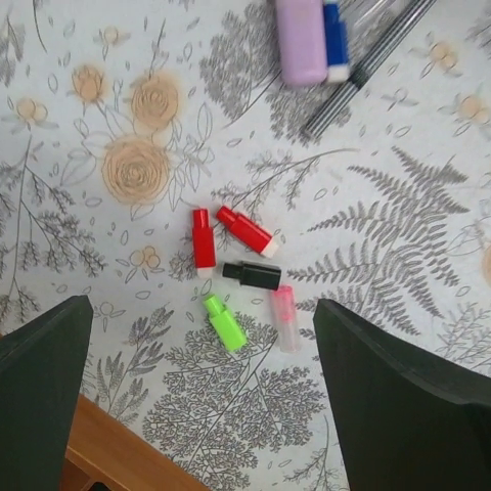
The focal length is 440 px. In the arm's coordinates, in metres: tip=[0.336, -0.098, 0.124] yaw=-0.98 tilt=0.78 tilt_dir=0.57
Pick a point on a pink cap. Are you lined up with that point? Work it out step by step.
Pink cap: at (282, 296)
Going straight down, the gripper lands at: (203, 265)
Gap right in the image ≈ 0.046 m
Gap up in the image ≈ -0.019 m
Image right, in the arm's axes = (cos(yaw), sin(yaw)) = (cos(-0.98), sin(-0.98)) = (0.557, -0.830)
Image up, in the arm's axes = (-sin(yaw), cos(yaw)) = (0.830, 0.557)
Move = gap right × image right + gap up × image up = 0.046 × (0.557, -0.830) + (-0.019) × (0.830, 0.557) = (0.010, -0.049) m
Goal = tip + move = (0.336, -0.098) + (0.010, -0.049) = (0.346, -0.147) m
Length of the move = √(0.010² + (-0.049)²) = 0.050 m
Lined up (within 0.02 m)? 0.050 ≥ 0.02, so no
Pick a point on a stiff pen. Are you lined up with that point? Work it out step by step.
Stiff pen: at (309, 132)
Going straight down, the gripper lands at: (203, 265)
Gap right in the image ≈ 0.061 m
Gap up in the image ≈ 0.077 m
Image right, in the arm's axes = (cos(yaw), sin(yaw)) = (cos(-0.98), sin(-0.98)) = (0.557, -0.830)
Image up, in the arm's axes = (-sin(yaw), cos(yaw)) = (0.830, 0.557)
Move = gap right × image right + gap up × image up = 0.061 × (0.557, -0.830) + 0.077 × (0.830, 0.557) = (0.098, -0.008) m
Goal = tip + move = (0.336, -0.098) + (0.098, -0.008) = (0.434, -0.106) m
Length of the move = √(0.098² + (-0.008)²) = 0.098 m
Lined up (within 0.02 m)? 0.098 ≥ 0.02, so no
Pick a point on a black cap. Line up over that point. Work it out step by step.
Black cap: at (255, 275)
Going straight down, the gripper lands at: (203, 265)
Gap right in the image ≈ 0.029 m
Gap up in the image ≈ -0.006 m
Image right, in the arm's axes = (cos(yaw), sin(yaw)) = (cos(-0.98), sin(-0.98)) = (0.557, -0.830)
Image up, in the arm's axes = (-sin(yaw), cos(yaw)) = (0.830, 0.557)
Move = gap right × image right + gap up × image up = 0.029 × (0.557, -0.830) + (-0.006) × (0.830, 0.557) = (0.011, -0.027) m
Goal = tip + move = (0.336, -0.098) + (0.011, -0.027) = (0.347, -0.125) m
Length of the move = √(0.011² + (-0.027)²) = 0.029 m
Lined up before moving (within 0.02 m)? 0.029 ≥ 0.02, so no
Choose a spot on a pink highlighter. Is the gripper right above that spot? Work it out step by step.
Pink highlighter: at (315, 72)
Going straight down, the gripper lands at: (203, 265)
Gap right in the image ≈ 0.060 m
Gap up in the image ≈ 0.106 m
Image right, in the arm's axes = (cos(yaw), sin(yaw)) = (cos(-0.98), sin(-0.98)) = (0.557, -0.830)
Image up, in the arm's axes = (-sin(yaw), cos(yaw)) = (0.830, 0.557)
Move = gap right × image right + gap up × image up = 0.060 × (0.557, -0.830) + 0.106 × (0.830, 0.557) = (0.121, 0.009) m
Goal = tip + move = (0.336, -0.098) + (0.121, 0.009) = (0.457, -0.089) m
Length of the move = √(0.121² + 0.009²) = 0.121 m
Lined up (within 0.02 m)? 0.121 ≥ 0.02, so no
